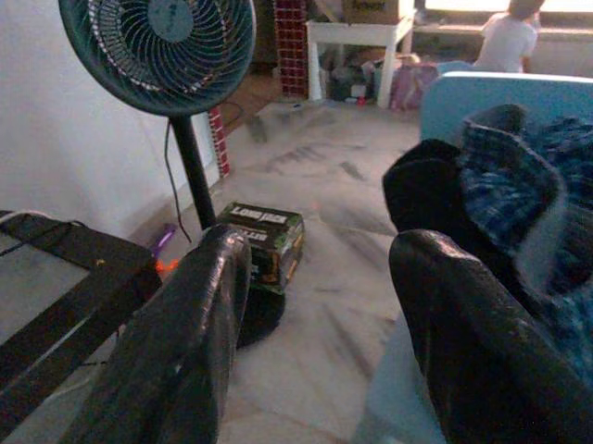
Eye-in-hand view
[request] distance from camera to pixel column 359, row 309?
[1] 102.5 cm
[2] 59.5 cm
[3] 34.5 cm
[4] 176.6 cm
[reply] [1]
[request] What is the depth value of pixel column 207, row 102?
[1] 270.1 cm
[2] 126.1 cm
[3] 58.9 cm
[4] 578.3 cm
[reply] [3]
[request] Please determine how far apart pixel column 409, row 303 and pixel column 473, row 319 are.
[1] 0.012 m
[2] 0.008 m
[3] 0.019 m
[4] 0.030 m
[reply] [4]
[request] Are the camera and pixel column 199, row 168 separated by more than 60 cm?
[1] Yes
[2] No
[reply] [1]
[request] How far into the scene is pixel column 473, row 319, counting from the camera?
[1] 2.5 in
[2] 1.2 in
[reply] [1]
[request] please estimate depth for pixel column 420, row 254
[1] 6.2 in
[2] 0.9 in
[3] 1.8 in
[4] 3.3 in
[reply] [4]
